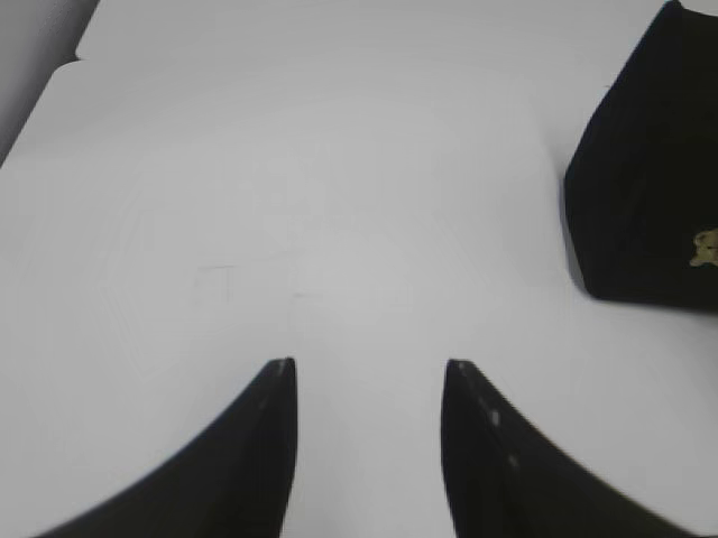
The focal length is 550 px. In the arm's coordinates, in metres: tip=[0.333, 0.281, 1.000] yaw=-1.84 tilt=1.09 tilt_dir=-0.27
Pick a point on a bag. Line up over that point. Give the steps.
Bag: pixel (652, 169)
Where the gripper would land: below the image
Gap right in the image: about 0.149 m
Gap up in the image: about 0.173 m
Image right, in the arm's axes = (cos(yaw), sin(yaw)) = (cos(-1.84), sin(-1.84)) = (-0.266, -0.964)
Image up, in the arm's axes = (-sin(yaw), cos(yaw)) = (0.964, -0.266)
Move = gap right * image right + gap up * image up = 0.149 * (-0.266, -0.964) + 0.173 * (0.964, -0.266) = (0.127, -0.190) m
New position = tip + move = (0.333, 0.281) + (0.127, -0.190) = (0.460, 0.091) m
Length of the move = sqrt(0.127^2 + (-0.190)^2) = 0.229 m
Lined up before the move (within 0.02 m)? 0.229 >= 0.02, so no
